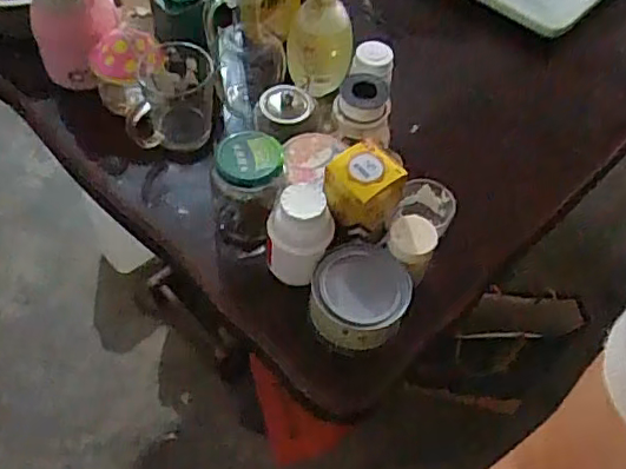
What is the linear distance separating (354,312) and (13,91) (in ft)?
1.90

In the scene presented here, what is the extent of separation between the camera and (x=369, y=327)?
0.65 meters

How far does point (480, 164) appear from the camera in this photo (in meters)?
1.03

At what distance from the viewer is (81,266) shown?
1.55 metres

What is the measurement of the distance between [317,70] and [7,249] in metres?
1.05

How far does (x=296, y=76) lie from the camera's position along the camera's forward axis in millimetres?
821

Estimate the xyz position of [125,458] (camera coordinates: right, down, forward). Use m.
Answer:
(-0.385, 0.461, 1.350)

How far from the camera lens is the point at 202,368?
1440mm

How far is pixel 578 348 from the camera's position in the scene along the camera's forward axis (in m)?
1.39

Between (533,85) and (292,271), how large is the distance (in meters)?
0.49

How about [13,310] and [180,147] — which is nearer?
[180,147]

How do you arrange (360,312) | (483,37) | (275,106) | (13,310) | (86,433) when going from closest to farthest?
(360,312)
(275,106)
(483,37)
(86,433)
(13,310)

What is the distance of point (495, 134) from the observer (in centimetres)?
100.7

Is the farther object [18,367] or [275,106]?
[18,367]

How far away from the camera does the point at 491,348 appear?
48.19 inches

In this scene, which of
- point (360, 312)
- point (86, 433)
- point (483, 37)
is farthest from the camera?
point (86, 433)

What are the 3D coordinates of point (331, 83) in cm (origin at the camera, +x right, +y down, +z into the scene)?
(2.4, -19.6, 85.5)

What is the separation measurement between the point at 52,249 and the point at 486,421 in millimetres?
1061

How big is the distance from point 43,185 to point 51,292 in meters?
0.28

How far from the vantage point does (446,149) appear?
3.188 ft

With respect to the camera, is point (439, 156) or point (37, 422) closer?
point (439, 156)

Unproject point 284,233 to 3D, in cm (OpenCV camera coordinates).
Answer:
(-2.8, -0.1, 65.7)

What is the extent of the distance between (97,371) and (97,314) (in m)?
0.13
